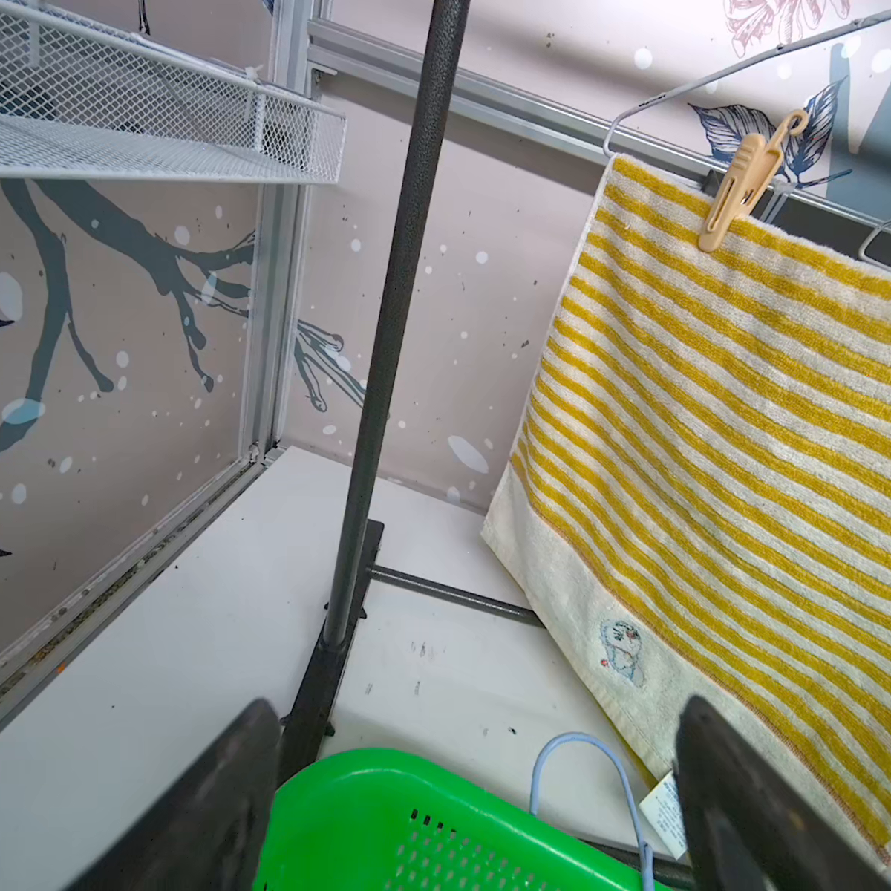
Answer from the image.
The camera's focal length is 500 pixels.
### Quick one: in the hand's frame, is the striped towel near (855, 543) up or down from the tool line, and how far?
down: 77 millimetres

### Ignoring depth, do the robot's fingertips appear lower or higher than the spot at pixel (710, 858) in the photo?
higher

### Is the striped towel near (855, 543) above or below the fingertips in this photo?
above

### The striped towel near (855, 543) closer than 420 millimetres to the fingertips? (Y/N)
Y

